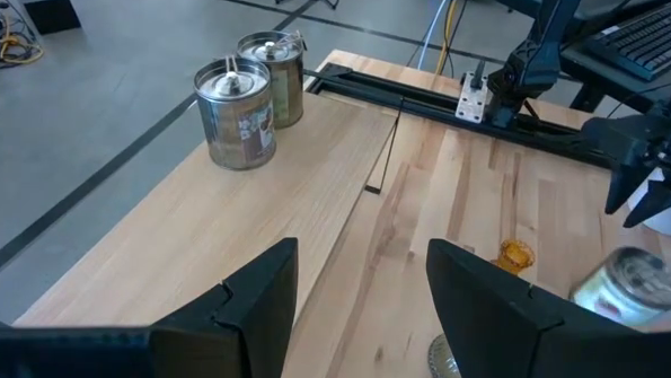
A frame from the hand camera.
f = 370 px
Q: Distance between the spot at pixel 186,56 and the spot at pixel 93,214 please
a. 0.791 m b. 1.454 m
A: b
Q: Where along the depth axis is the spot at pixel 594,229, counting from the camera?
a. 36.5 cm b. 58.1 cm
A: b
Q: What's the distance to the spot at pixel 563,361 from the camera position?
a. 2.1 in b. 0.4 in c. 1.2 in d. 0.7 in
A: a
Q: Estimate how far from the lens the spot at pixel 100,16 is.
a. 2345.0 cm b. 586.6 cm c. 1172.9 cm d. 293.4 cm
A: d
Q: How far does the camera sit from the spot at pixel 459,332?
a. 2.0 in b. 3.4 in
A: b
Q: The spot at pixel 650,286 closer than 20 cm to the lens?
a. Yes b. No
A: b
